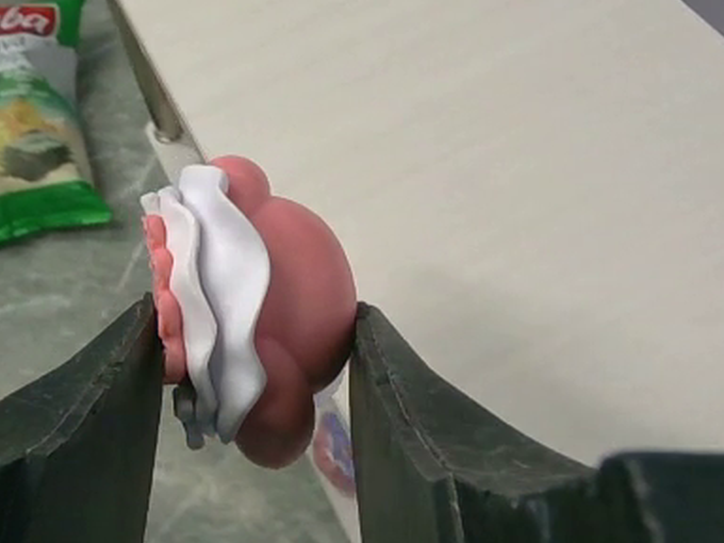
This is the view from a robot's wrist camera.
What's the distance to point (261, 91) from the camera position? 285 mm.
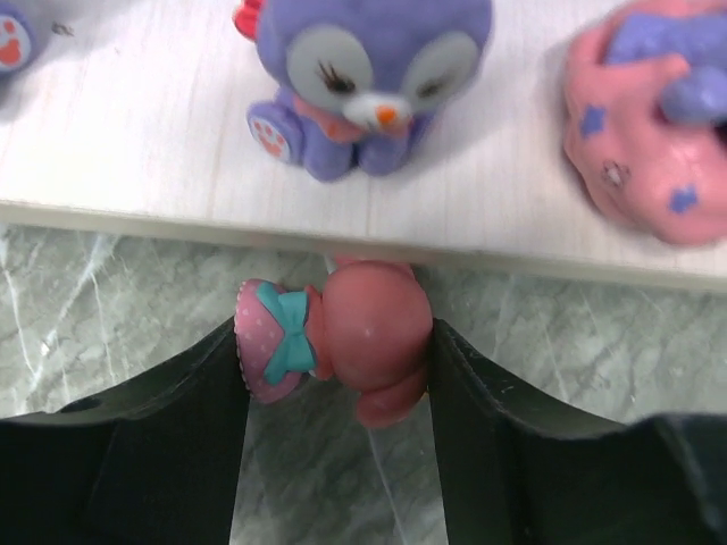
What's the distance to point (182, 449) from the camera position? 80 mm.
